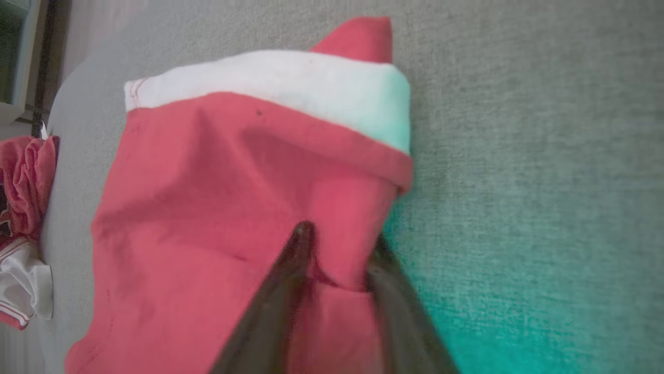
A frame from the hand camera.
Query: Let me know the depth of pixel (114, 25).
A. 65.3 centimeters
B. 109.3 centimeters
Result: B. 109.3 centimeters
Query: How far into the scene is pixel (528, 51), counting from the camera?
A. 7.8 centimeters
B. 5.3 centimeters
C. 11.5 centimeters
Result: A. 7.8 centimeters
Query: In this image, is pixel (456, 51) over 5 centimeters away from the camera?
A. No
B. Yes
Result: B. Yes
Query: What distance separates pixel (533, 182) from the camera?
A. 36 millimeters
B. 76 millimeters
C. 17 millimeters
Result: B. 76 millimeters
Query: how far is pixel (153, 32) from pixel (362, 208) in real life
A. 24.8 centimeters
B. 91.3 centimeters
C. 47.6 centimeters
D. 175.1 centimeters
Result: A. 24.8 centimeters
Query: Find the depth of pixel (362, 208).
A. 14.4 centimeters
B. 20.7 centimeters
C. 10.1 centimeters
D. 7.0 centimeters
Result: D. 7.0 centimeters
